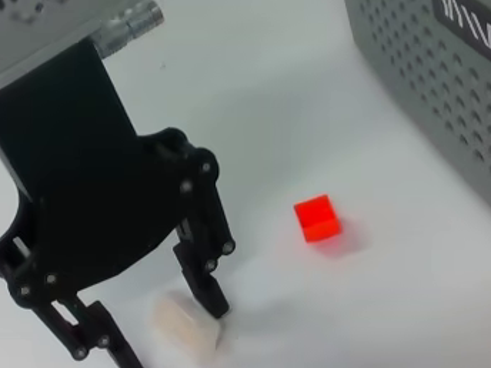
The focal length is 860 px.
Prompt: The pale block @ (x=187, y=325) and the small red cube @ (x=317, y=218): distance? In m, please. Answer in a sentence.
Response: As the crow flies, the pale block to the small red cube is 0.072 m.

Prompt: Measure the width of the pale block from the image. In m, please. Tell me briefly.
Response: The pale block is approximately 0.020 m in width.

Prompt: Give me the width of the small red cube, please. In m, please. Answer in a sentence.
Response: The breadth of the small red cube is about 0.016 m.

